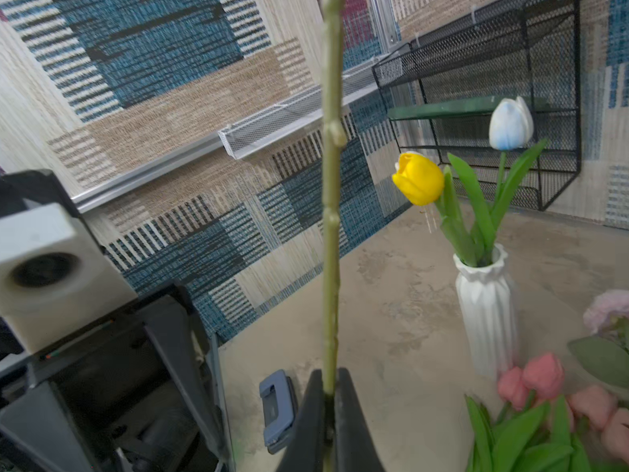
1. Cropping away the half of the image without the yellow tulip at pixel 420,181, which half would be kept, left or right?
right
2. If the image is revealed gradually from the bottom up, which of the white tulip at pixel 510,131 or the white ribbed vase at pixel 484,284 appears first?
the white ribbed vase
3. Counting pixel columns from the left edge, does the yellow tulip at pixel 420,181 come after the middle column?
yes
